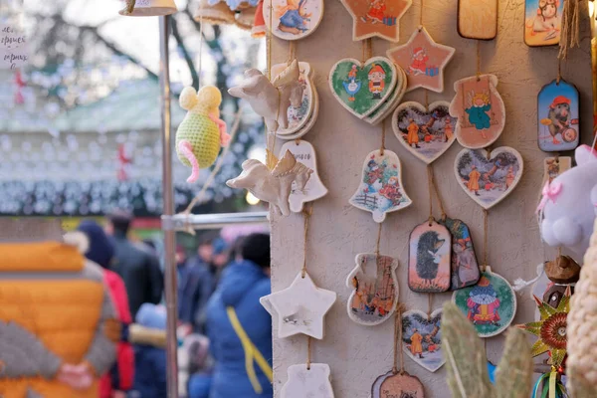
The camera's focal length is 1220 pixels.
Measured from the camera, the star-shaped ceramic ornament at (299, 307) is 1.3 meters away.
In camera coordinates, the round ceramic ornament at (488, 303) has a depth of 1.3 meters.
